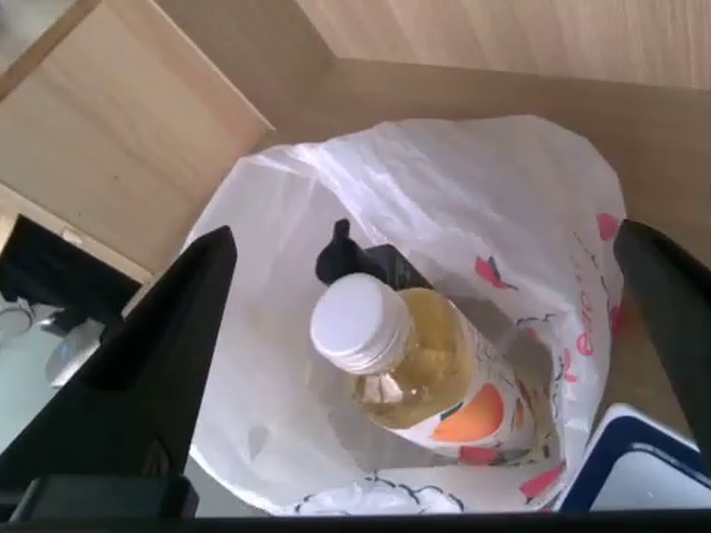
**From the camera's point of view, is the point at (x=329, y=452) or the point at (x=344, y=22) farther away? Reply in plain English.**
In this photo, of the point at (x=344, y=22) and the point at (x=329, y=452), the more distant one is the point at (x=344, y=22).

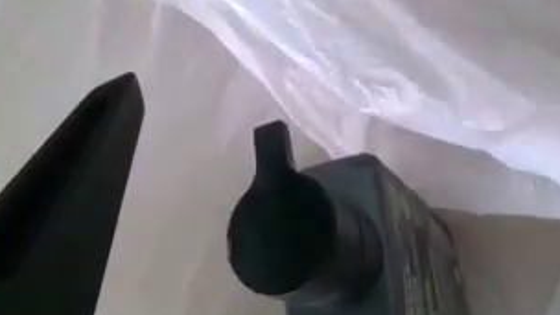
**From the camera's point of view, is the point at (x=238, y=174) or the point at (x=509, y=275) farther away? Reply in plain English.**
In this photo, of the point at (x=509, y=275) and the point at (x=238, y=174), the more distant one is the point at (x=238, y=174).

